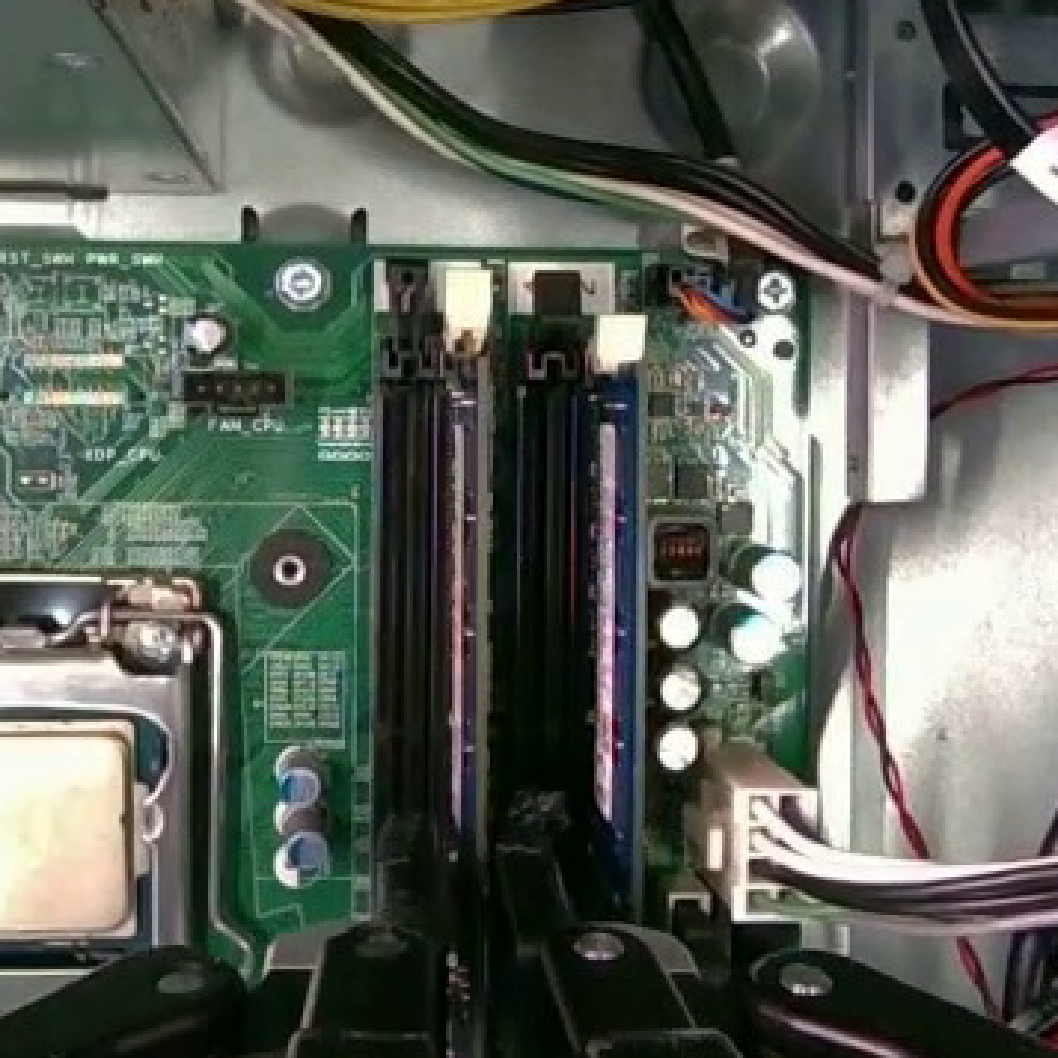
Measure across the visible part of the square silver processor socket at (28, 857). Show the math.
Real size ≈ 3.3 cm
Edges: (28, 720), (28, 940)
Apparent size = 940 - 720 = 220 px
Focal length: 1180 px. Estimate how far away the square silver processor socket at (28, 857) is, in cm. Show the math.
Depth = focal length * real size / apparent size = 1180 * 3.3 / 220 = 17.7 cm
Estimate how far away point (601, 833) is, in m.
0.162
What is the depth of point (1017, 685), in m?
0.200
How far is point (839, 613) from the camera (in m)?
0.191
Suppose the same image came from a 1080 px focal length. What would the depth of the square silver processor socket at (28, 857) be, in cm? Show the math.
Depth = focal length * real size / apparent size = 1080 * 3.3 / 220 = 16.2 cm
